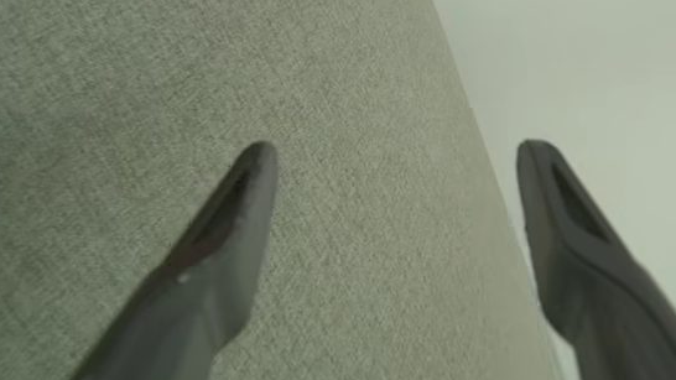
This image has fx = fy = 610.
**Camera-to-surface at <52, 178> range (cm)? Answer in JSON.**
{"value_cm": 14.0}

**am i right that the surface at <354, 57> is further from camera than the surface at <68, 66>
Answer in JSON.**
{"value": true}

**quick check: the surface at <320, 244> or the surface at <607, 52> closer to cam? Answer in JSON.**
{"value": "surface at <320, 244>"}

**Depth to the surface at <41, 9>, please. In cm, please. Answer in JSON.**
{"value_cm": 14.0}

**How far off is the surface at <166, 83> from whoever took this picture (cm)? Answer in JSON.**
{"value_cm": 16.7}

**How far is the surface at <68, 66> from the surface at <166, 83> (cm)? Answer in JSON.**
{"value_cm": 2.8}

